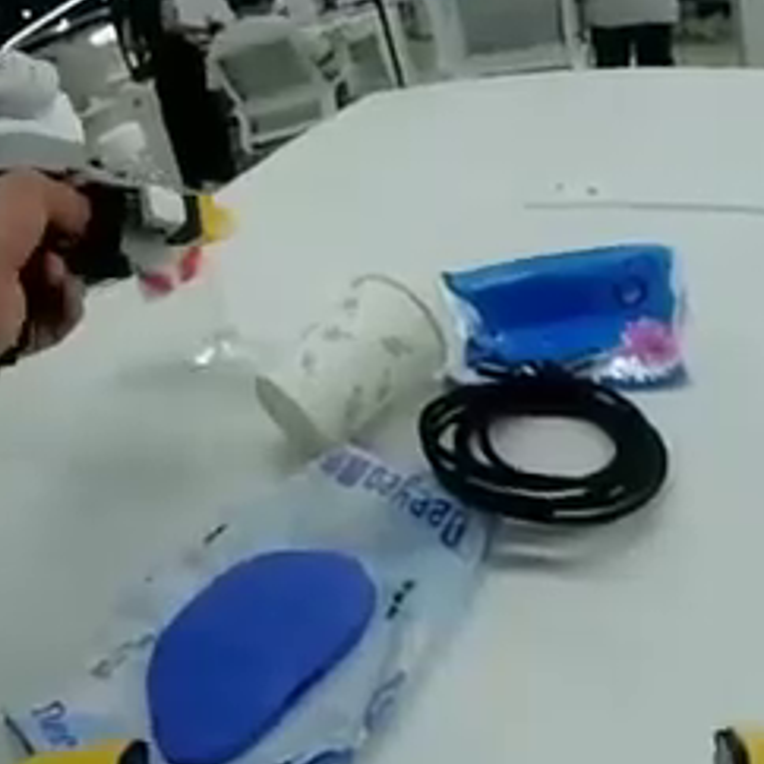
> Suppose I rotate this shot 90° counterclockwise to make it portrait. Will the blue packet at column 569, row 307 sit lower or higher in the frame than the blue disc?
A. lower B. higher
B.
> If an outpainting tool extended the scene outward past the tipped paper cup, away from the blue packet at column 569, row 307, which border would grow, right or left?
A. left B. right
A.
> If the camera wanted to lean toward the blue disc, which way would it lean, left or right?
A. right B. left
B.
